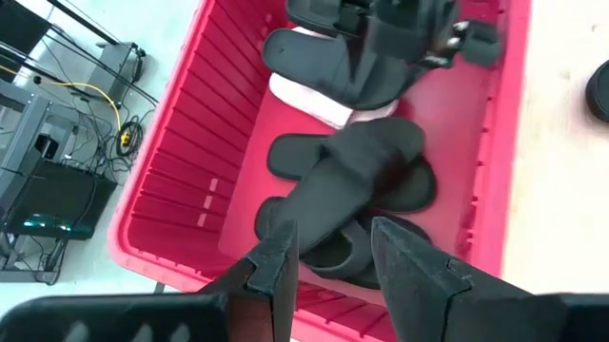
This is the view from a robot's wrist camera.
The camera's distance to the spot at x=59, y=213 is greater than its distance to the spot at x=595, y=36 by 1619 millimetres.
The distance from the camera to the spot at x=328, y=208 is 409 millimetres.
The z-distance from the camera to the spot at x=309, y=136 is 529 millimetres.
